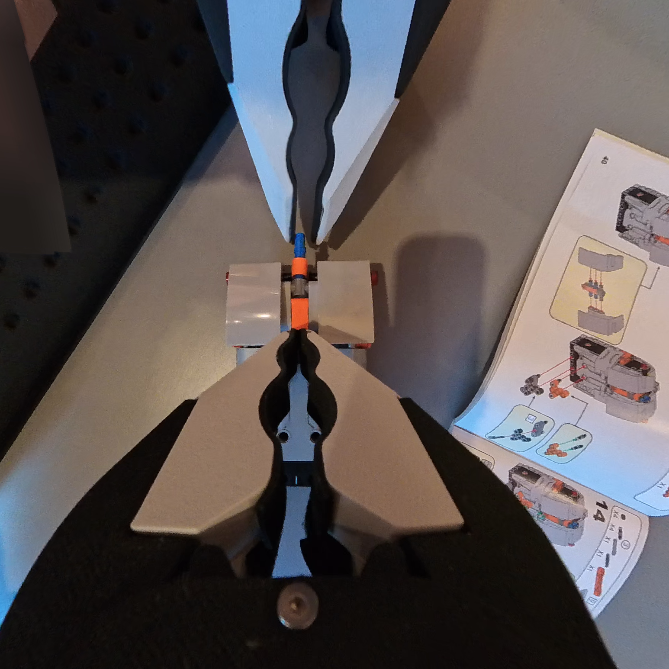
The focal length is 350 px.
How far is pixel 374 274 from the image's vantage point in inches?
7.26

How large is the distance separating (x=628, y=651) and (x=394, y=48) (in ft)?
1.116

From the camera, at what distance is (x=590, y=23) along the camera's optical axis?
0.726 ft

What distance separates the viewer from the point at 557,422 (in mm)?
195

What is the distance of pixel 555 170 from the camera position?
21.9cm

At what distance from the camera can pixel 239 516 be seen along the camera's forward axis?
62 mm

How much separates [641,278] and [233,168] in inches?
9.42

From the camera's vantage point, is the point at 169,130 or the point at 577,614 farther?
the point at 169,130

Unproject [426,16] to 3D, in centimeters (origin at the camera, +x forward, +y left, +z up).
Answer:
(13.2, -3.0, 10.6)

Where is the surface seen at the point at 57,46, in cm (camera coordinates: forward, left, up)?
(18.9, 15.1, 15.3)

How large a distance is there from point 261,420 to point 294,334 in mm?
47

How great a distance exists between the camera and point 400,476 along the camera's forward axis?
7.3cm

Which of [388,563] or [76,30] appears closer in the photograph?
[388,563]

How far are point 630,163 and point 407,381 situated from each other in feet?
0.556

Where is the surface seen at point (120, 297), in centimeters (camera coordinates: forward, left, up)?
(20.7, 13.4, 2.1)

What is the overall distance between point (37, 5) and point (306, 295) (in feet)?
0.797

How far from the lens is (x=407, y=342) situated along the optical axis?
0.698ft

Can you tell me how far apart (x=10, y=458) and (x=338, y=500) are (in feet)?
0.834

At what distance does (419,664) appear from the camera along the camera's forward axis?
4.2 cm

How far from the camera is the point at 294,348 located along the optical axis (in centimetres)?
12.7
